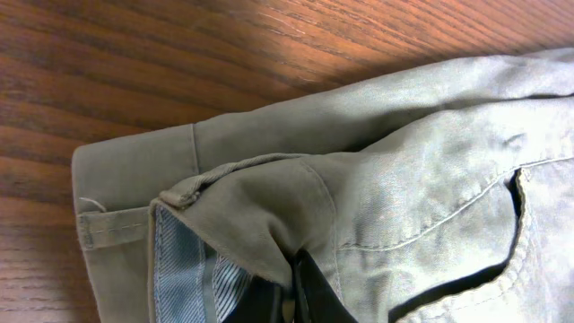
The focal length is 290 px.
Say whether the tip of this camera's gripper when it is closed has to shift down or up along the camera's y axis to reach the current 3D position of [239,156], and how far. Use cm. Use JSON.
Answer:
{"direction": "up", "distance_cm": 3.6}

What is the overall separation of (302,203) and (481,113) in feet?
0.434

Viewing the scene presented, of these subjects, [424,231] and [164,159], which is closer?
[164,159]

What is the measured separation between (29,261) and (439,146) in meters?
0.183

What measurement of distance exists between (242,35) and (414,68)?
95mm

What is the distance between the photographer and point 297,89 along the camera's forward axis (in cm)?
13.6

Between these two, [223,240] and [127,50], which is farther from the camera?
[127,50]

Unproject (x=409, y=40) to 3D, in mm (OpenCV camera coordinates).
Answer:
(68, -69, 164)

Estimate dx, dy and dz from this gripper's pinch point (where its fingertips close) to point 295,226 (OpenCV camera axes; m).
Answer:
(0.003, -0.009, 0.014)

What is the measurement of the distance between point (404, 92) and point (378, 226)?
0.230 feet

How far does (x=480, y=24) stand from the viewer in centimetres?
18.8

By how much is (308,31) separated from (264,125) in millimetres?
53

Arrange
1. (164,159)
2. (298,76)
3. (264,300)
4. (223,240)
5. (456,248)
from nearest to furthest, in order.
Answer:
(264,300), (223,240), (164,159), (298,76), (456,248)

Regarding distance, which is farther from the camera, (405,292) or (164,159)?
(405,292)

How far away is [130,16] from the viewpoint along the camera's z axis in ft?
0.359

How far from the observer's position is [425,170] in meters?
0.151

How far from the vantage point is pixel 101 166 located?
0.333 ft

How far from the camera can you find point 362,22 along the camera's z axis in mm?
151

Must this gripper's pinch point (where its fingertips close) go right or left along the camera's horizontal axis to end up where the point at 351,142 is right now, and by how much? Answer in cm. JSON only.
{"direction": "right", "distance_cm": 3.1}

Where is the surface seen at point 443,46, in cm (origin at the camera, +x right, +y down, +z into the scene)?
(9.3, -7.0, 17.4)

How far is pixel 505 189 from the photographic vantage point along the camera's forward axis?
0.187 meters

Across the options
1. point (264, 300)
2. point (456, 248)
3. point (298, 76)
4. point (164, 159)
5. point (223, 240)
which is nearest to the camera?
point (264, 300)

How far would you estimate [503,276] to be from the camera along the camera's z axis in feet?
0.603

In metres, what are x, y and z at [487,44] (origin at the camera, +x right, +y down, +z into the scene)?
(0.131, -0.078, 0.191)

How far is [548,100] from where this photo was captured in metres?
0.202

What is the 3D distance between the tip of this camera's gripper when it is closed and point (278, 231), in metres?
0.012
